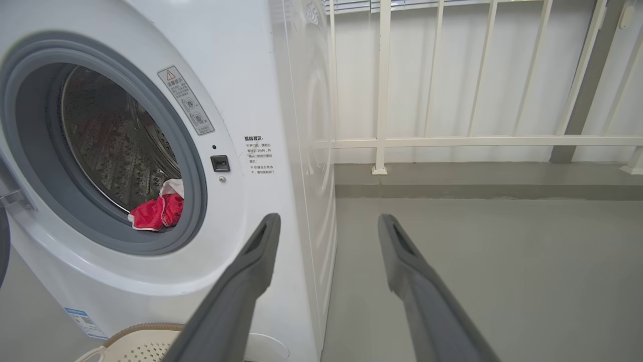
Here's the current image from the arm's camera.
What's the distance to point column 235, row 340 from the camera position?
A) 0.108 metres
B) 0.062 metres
B
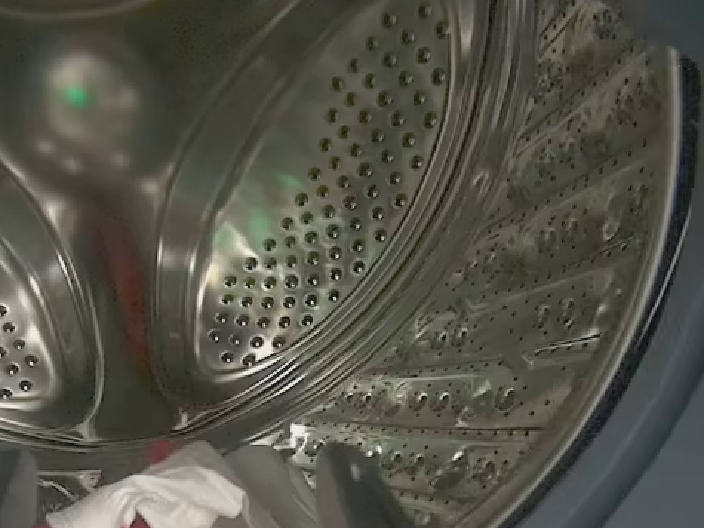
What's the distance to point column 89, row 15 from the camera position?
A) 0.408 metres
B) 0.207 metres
A
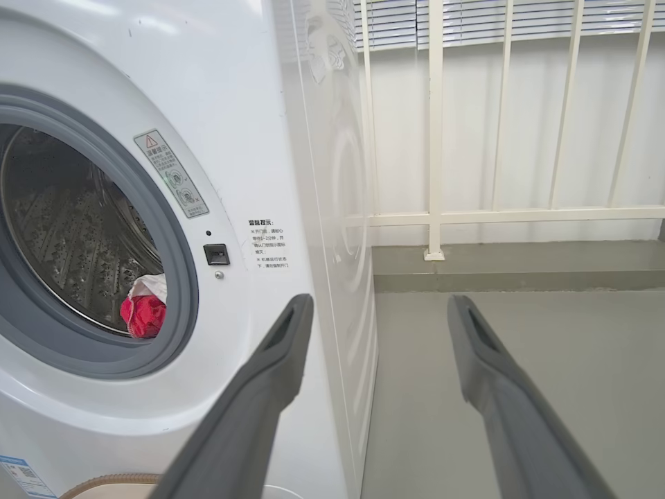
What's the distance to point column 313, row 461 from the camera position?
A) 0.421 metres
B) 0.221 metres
A
